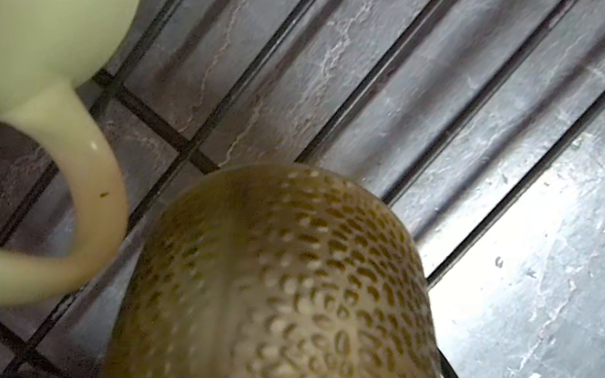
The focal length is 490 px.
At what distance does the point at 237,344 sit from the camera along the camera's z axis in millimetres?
69

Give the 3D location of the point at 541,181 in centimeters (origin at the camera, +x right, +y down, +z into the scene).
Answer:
(7.6, -0.3, 16.4)

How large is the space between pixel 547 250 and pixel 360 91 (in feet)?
0.27

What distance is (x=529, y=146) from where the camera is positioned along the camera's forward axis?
161mm

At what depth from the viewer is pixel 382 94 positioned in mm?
153

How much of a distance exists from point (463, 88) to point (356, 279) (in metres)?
0.10

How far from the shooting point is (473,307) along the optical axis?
176 millimetres

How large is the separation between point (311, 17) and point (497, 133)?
0.07 m

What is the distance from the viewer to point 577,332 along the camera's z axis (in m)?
0.18

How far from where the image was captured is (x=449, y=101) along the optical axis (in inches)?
6.11

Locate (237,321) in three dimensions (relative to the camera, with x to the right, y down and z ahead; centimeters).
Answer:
(-1.0, 1.8, 7.1)

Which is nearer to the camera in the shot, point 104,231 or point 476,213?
point 104,231

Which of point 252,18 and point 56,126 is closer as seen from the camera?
point 56,126

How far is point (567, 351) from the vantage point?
0.18 metres

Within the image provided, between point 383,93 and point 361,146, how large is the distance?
0.055ft

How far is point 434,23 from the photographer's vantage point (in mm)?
148

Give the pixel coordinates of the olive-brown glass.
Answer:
(272, 365)
